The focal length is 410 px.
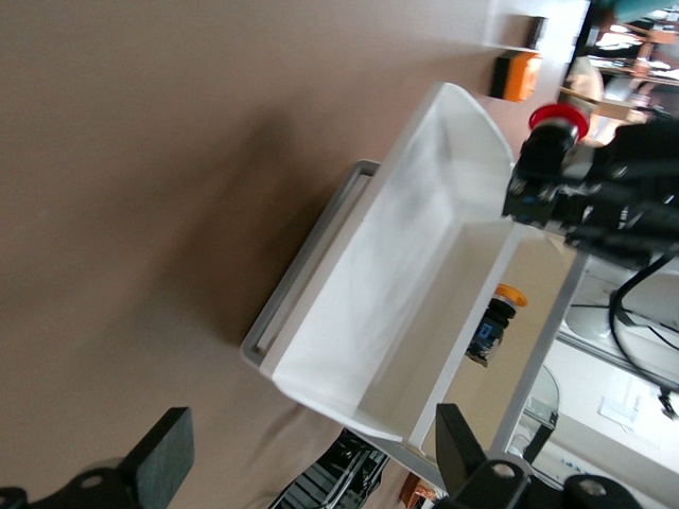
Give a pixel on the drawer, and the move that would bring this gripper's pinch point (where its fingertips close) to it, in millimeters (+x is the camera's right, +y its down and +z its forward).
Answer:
[424, 266], offset (97, -54, 269)

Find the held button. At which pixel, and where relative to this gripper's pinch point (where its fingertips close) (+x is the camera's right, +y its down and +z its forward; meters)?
[574,115], offset (0.194, -0.177, 0.160)

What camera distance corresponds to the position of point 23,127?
0.768ft

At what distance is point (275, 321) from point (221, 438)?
0.177m

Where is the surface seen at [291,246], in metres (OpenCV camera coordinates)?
(-0.061, -0.015, 0.484)

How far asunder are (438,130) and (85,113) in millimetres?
257

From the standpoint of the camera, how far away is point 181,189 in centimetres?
33.4

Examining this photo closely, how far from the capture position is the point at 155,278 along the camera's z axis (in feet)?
1.134

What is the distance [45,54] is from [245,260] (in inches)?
9.45

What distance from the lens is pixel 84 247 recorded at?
0.942 ft

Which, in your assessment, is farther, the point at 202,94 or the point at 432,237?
the point at 432,237

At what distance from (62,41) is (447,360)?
38.3 centimetres

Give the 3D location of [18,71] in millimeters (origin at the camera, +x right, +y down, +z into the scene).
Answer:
(-177, -102, 223)

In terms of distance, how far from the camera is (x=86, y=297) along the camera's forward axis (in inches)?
11.91

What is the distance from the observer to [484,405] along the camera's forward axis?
15.01 inches

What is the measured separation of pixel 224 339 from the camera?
1.471 feet

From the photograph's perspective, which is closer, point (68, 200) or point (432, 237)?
point (68, 200)

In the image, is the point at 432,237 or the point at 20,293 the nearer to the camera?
the point at 20,293

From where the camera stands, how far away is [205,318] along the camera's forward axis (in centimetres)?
41.3
